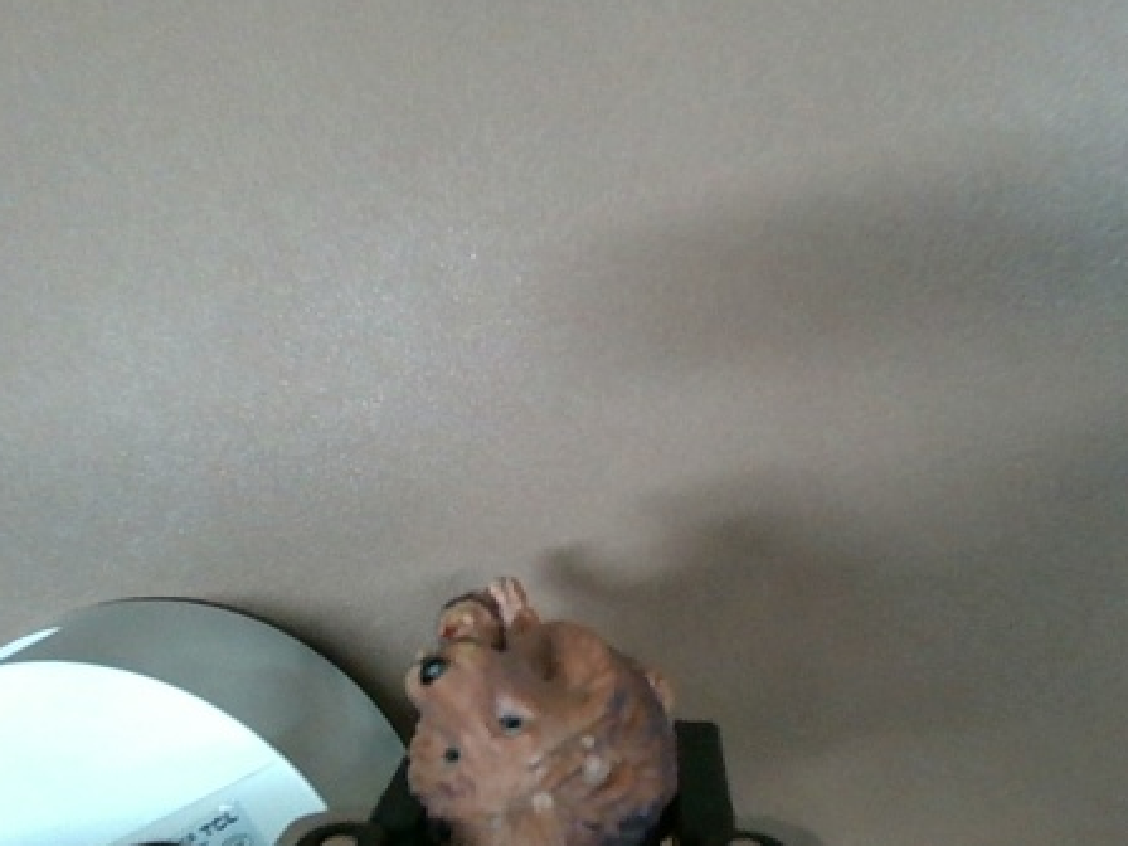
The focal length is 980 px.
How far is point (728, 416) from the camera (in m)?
0.192
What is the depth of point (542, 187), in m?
0.188
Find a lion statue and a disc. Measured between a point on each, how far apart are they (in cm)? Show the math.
Lion statue: at (545, 749), depth ≈ 11.7 cm
Disc: at (44, 801), depth ≈ 17.5 cm
Offset across the image ≈ 10.0 cm
Depth offset = 17.5 - 11.7 = 5.8 cm
Distance = sqrt(offset across the image^2 + depth offset^2) = sqrt(10.0^2 + 5.8^2) = 11.6 cm
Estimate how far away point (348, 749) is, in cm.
18.8
